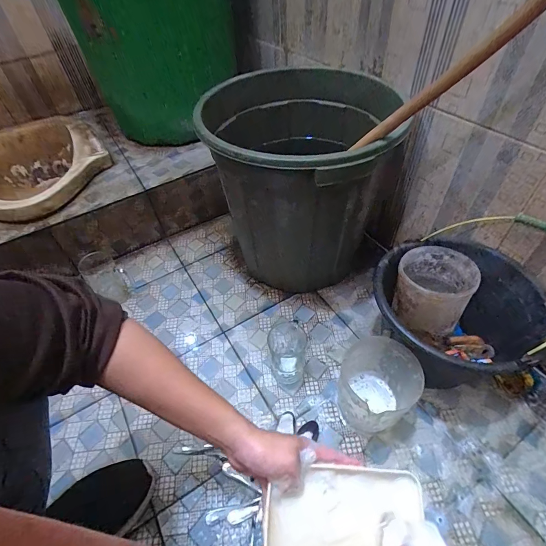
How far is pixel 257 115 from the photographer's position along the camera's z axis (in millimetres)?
758

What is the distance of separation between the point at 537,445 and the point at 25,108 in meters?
1.561

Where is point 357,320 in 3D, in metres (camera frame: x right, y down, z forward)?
(0.196, 0.110, 0.752)

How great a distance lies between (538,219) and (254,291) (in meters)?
0.582

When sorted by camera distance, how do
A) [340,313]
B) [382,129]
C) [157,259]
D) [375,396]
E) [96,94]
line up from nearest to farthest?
[382,129]
[375,396]
[340,313]
[157,259]
[96,94]

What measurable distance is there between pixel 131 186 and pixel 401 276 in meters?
0.695

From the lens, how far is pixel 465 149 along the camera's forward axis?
0.583m

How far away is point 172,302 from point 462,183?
2.261ft

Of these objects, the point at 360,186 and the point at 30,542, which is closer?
the point at 30,542

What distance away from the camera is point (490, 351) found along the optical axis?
1.991 ft

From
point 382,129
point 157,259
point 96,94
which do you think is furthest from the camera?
point 96,94

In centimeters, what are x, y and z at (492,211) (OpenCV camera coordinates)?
(40.0, -11.2, 58.7)

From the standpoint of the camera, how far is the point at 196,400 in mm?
343

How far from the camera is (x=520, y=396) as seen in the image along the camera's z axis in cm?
61.8

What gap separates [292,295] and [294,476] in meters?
0.503

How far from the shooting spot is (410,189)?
0.729m

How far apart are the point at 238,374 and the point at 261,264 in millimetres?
250

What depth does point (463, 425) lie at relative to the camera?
0.599 m

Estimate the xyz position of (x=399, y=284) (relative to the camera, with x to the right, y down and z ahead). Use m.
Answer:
(0.240, 0.022, 0.610)

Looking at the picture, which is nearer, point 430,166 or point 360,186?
point 360,186

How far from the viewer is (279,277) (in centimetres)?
78.0

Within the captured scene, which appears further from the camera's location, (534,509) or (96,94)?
(96,94)

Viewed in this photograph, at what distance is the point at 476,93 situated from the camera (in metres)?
0.526
